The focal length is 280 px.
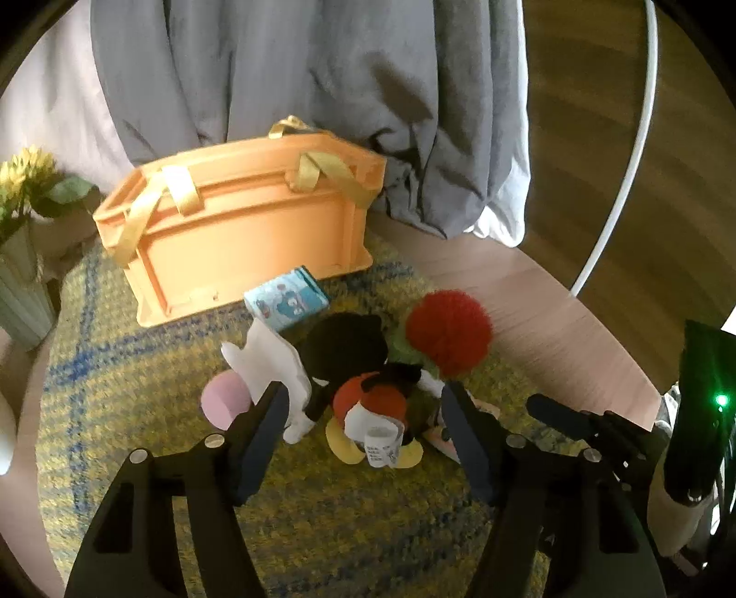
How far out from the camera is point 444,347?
0.21 m

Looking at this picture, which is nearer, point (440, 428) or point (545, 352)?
point (440, 428)

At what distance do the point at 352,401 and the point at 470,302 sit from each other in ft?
0.43

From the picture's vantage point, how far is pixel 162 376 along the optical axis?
0.21 metres

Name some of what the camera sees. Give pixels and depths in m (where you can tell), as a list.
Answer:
- orange crate (239, 226): 0.239 m
- light blue box (288, 304): 0.257 m
- ribbed vase (23, 285)
- red pompom (449, 336): 0.214 m
- yellow-and-blue woven mat (152, 368): 0.215 m
- white hoop (635, 162)

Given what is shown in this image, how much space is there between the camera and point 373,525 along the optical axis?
152 millimetres

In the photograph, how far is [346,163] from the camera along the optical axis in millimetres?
237

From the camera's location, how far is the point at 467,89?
288mm

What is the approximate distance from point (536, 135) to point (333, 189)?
1.284 feet

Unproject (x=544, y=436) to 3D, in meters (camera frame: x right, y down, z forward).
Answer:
(0.166, 0.114, 0.205)

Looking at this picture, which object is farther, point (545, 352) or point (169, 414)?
point (545, 352)

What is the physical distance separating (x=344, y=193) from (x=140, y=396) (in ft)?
0.90

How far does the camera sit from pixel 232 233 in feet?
0.79

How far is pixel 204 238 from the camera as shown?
228 millimetres

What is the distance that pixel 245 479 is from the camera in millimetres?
66

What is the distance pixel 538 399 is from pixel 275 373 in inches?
8.04

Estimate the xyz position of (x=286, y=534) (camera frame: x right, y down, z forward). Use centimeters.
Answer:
(-5.2, 14.7, 14.1)

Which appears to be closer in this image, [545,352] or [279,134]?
[545,352]
